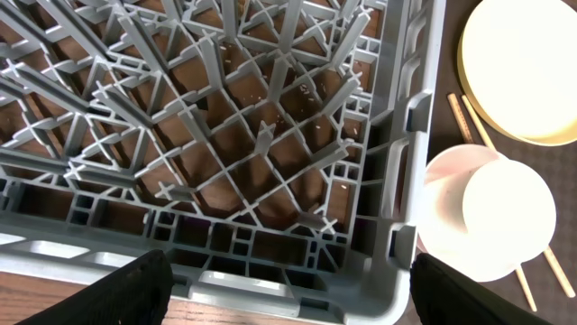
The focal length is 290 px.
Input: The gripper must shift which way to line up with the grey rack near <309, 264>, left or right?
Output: right
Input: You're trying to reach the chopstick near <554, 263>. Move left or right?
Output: right
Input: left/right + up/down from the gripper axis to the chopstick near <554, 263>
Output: right: 0.284m; down: 0.162m
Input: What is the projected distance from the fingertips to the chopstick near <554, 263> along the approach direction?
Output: around 0.163m
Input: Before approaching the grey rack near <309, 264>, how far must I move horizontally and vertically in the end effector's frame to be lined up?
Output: right: 0.018m; down: 0.128m
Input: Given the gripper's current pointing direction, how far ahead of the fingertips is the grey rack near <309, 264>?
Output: around 0.127m
